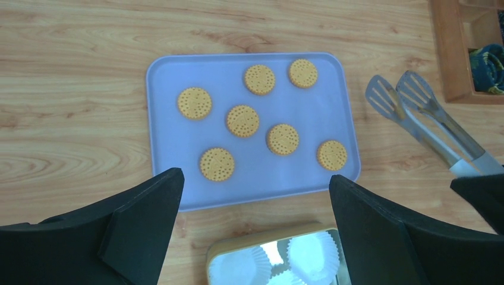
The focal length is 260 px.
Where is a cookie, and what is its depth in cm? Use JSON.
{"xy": [242, 119], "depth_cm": 37.9}
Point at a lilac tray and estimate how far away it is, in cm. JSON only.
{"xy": [270, 176], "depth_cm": 38.0}
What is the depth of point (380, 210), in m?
0.089
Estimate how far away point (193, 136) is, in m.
0.367
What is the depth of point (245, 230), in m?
0.365
